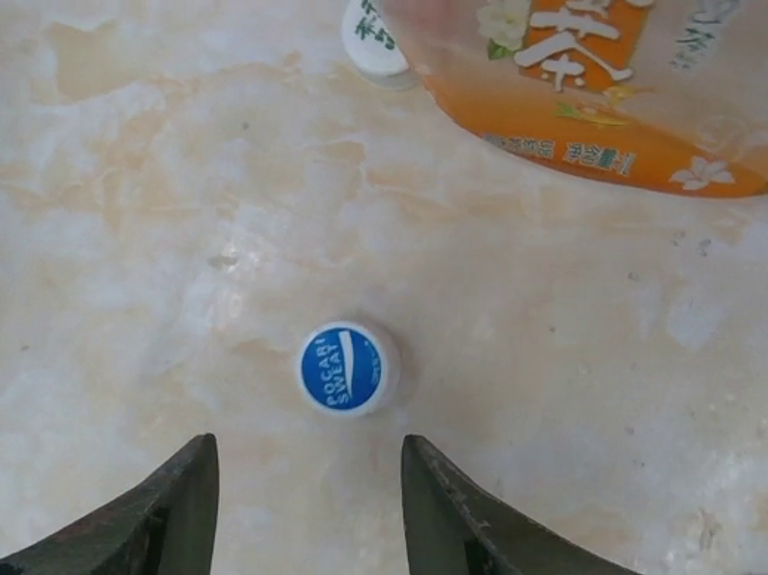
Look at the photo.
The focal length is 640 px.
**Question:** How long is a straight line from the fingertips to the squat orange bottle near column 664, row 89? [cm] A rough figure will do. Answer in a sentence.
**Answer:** The straight-line distance between the gripper tips and the squat orange bottle near column 664, row 89 is 11cm.

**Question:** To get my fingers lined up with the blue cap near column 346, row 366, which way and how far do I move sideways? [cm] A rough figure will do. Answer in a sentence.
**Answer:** Compared with the fingertips, the blue cap near column 346, row 366 sits off to the side by 1cm to the right.

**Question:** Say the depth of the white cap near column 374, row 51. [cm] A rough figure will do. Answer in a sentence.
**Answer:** The depth of the white cap near column 374, row 51 is 19cm.

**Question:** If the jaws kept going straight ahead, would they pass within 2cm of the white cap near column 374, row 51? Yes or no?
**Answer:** no

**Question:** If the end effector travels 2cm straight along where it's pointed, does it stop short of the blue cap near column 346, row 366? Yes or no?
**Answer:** yes

